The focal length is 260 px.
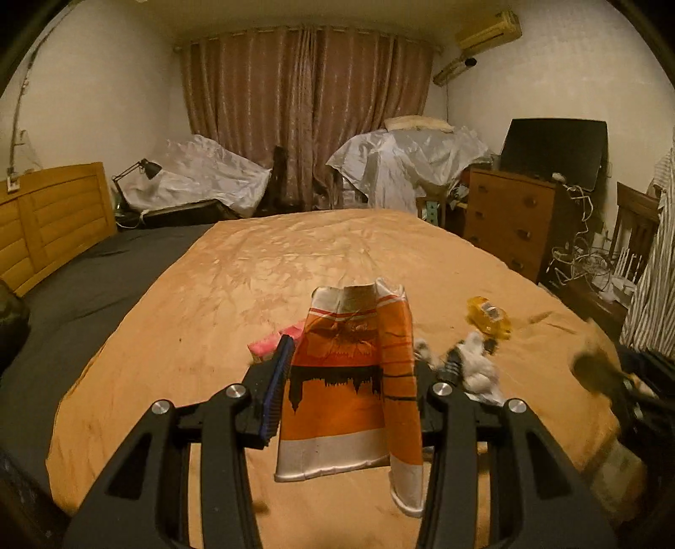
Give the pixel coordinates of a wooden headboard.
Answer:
[55,220]

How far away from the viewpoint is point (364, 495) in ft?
0.64

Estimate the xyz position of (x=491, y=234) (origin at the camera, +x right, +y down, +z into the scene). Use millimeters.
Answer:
(985, -286, 1478)

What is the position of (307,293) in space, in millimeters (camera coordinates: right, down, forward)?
(-77, 35, 587)

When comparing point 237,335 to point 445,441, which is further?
point 237,335

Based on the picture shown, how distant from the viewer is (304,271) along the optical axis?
0.70 metres

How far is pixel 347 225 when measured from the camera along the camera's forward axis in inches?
44.69

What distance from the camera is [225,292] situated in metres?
0.59

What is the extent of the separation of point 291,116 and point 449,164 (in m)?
1.51

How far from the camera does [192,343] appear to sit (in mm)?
411

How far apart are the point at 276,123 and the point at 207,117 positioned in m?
0.75

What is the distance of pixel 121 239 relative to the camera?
1079 millimetres

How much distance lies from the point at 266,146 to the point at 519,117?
229.8cm

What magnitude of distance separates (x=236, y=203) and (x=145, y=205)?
708 mm

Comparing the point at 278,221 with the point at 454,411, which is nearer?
the point at 454,411

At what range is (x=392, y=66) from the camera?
205.5cm

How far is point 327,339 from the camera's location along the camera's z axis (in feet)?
0.34

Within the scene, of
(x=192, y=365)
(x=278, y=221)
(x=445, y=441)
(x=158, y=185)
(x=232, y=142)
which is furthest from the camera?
(x=232, y=142)
